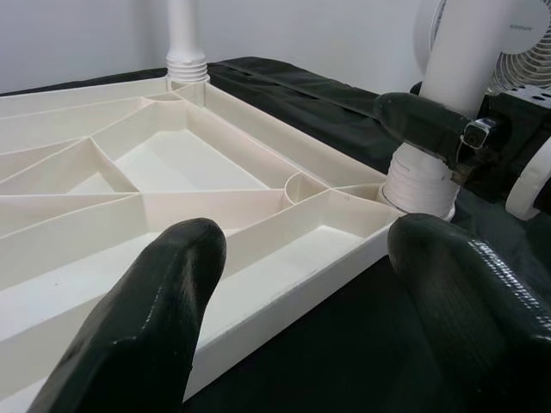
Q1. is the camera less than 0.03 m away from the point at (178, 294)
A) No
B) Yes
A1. A) No

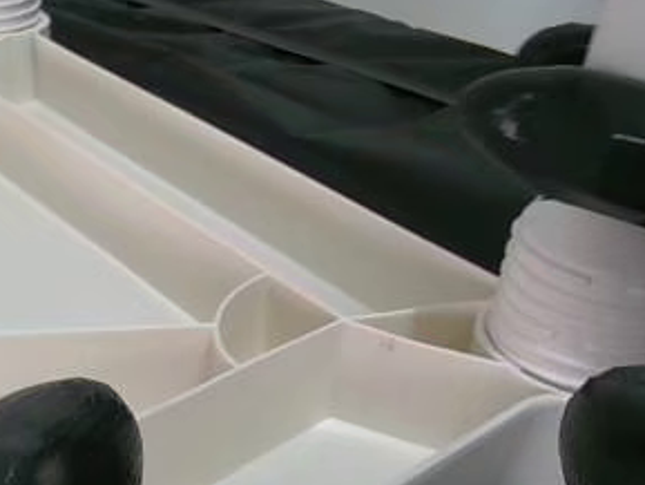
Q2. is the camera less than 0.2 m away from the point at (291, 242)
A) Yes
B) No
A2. B) No

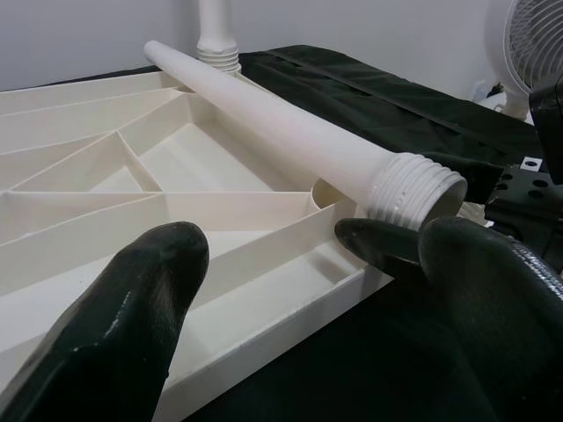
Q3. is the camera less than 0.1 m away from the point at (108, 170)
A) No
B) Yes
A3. A) No

